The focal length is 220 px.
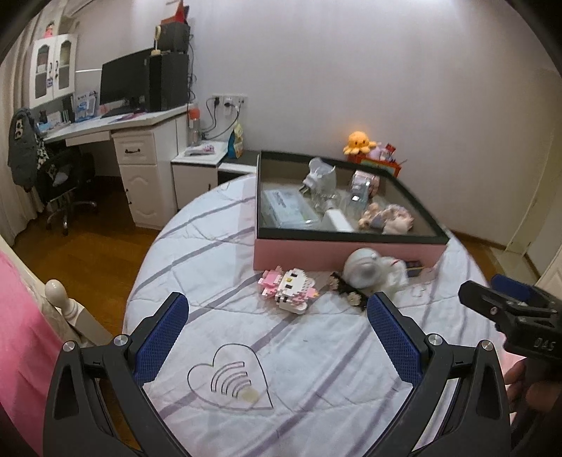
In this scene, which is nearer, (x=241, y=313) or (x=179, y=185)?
(x=241, y=313)

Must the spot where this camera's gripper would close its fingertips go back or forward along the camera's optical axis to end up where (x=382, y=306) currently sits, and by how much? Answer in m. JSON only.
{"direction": "back", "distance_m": 0.040}

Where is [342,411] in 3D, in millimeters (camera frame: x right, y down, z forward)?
(54, 144, 122)

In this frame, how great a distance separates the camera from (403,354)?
0.064m

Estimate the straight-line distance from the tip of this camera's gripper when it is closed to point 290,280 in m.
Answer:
0.073

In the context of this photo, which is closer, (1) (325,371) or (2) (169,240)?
(1) (325,371)

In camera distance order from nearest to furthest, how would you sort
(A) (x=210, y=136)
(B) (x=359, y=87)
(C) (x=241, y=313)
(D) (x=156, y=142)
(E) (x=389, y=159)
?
(C) (x=241, y=313) → (D) (x=156, y=142) → (B) (x=359, y=87) → (E) (x=389, y=159) → (A) (x=210, y=136)

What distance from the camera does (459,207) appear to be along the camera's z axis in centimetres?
148.6

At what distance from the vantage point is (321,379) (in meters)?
0.146

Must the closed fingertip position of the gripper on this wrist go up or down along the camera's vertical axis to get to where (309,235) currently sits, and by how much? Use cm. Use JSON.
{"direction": "up", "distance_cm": 3.1}

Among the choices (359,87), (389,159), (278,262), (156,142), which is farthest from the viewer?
(389,159)

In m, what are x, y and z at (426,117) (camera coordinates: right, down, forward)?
(1.082, -0.813, 1.111)

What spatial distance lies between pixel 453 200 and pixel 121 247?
8.590ft

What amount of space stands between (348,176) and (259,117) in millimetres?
1100

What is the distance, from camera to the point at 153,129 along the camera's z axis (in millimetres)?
860

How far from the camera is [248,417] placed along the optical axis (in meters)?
0.116

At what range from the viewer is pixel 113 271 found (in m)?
0.949

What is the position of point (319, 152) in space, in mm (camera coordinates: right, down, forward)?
(297, -534, 1392)

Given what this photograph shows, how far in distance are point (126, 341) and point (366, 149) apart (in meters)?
1.344

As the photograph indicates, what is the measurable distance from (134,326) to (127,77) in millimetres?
1628

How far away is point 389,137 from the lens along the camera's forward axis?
126.0 cm

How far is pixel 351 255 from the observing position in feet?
0.703

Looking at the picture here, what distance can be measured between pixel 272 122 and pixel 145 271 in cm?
132.7

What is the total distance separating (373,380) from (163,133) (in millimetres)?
1240

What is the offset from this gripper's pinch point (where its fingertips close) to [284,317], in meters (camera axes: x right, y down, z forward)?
(0.009, 0.046, 0.063)

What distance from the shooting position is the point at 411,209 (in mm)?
332

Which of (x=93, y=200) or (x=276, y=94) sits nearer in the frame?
(x=276, y=94)
